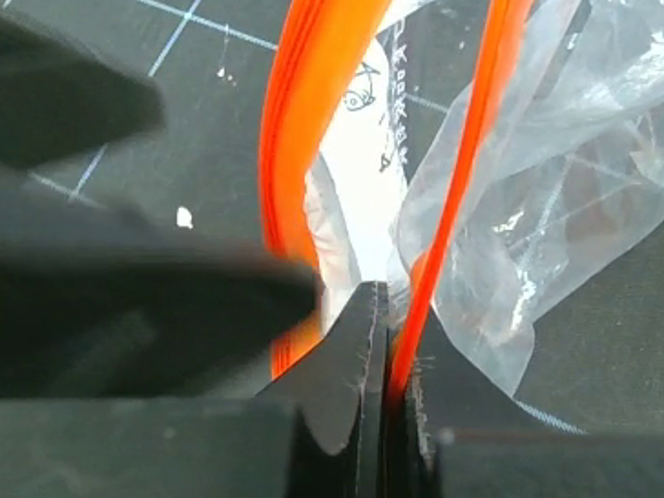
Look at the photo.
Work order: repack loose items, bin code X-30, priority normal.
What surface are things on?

They are on a dark surface marked with pale grid lines.

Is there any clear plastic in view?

Yes, on the right

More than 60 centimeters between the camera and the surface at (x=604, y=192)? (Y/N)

N

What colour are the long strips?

Bright orange

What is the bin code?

X-30

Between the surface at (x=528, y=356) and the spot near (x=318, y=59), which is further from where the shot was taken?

The surface at (x=528, y=356), I'd say.

